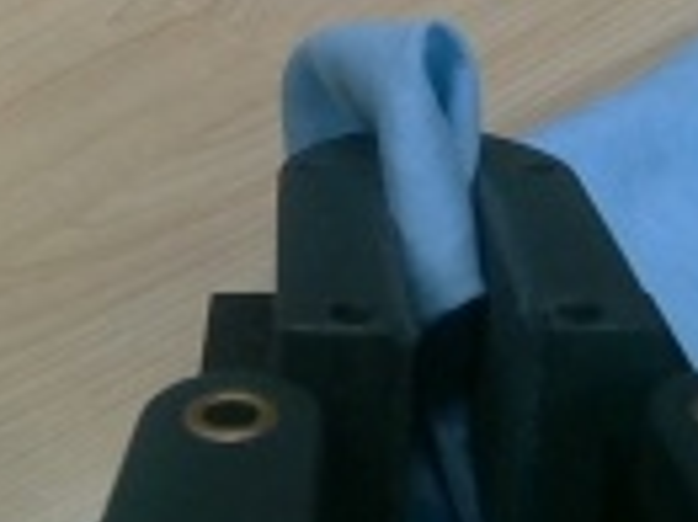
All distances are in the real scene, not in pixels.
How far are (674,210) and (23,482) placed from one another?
16.4 cm

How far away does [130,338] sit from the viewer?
0.267 metres

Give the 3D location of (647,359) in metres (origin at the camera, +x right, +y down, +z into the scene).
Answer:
(0.020, 0.006, 0.079)

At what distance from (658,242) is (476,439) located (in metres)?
0.196

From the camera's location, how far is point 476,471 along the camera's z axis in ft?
0.310

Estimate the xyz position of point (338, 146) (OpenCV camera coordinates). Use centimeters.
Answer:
(-0.1, -1.2, 12.1)

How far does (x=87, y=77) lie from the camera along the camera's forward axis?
0.984 feet

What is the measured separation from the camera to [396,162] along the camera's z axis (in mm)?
111

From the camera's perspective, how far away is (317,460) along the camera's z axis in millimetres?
70

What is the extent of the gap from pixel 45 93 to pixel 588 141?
141 mm

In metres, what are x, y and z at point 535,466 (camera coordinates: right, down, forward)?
(0.013, 0.014, 0.081)

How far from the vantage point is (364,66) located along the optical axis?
12.3 centimetres

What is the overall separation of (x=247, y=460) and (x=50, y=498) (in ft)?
0.641

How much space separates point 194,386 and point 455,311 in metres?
0.026

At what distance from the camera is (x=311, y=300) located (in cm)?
8.3

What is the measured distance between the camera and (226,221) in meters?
0.281

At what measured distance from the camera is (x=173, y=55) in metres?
0.303
